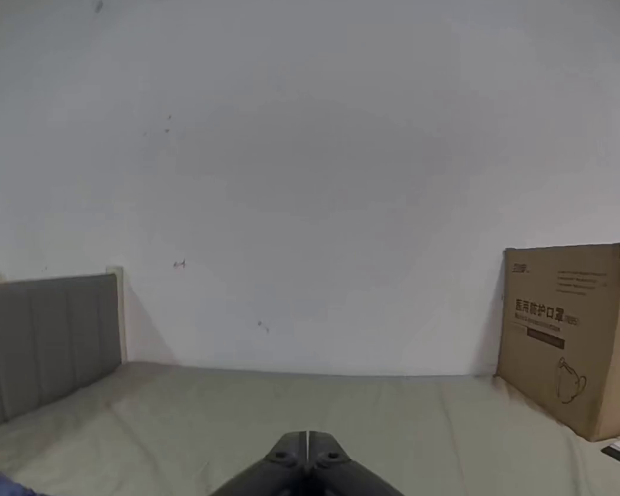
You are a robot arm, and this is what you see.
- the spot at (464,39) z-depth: 121 centimetres
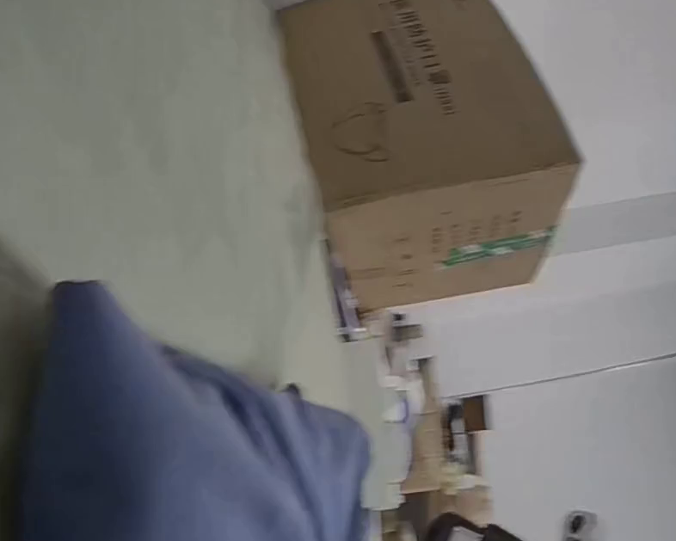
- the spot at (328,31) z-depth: 104 centimetres
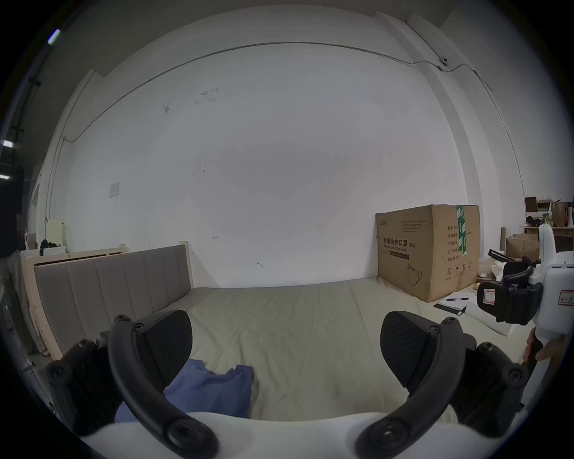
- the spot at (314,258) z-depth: 122 centimetres
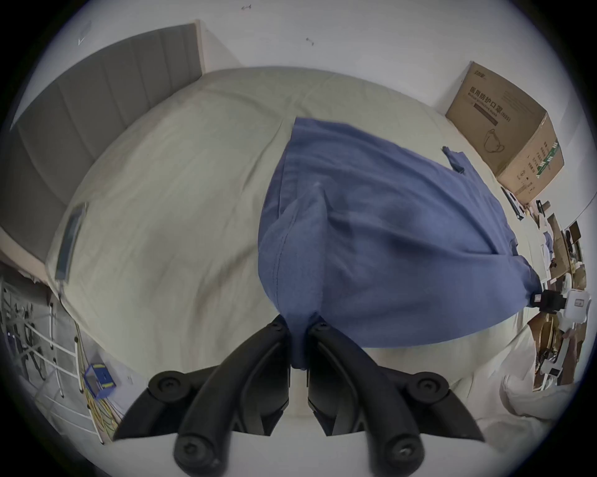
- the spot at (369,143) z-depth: 27 centimetres
